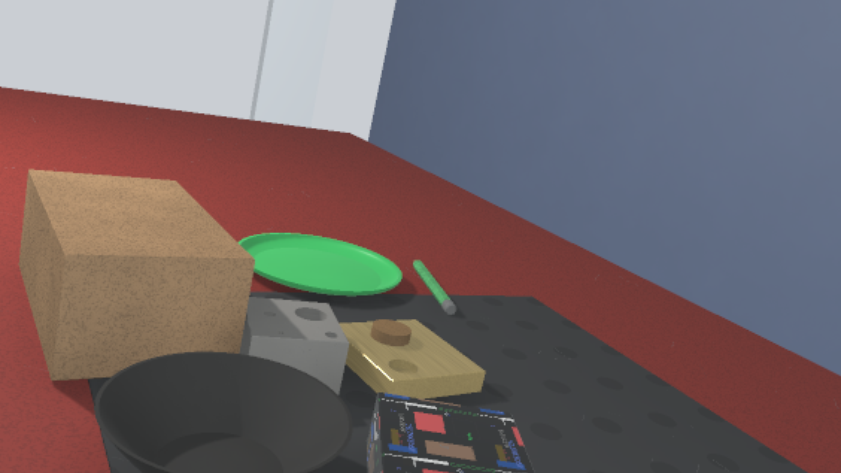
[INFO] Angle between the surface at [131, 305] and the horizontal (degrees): 90
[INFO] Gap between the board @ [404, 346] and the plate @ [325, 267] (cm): 6.5
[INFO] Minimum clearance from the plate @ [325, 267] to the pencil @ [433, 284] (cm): 2.6
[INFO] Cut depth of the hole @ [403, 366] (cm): 0.6
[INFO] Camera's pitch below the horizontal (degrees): 14
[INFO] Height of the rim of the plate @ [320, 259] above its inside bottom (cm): 0.9
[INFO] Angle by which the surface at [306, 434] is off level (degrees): 50
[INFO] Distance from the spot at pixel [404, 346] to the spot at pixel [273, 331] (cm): 10.7
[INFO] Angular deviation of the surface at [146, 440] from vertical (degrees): 41
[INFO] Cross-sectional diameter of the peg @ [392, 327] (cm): 2.8
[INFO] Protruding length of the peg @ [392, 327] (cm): 0.8
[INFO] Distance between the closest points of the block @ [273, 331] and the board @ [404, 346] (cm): 0.9
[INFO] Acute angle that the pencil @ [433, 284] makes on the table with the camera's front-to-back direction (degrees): 18
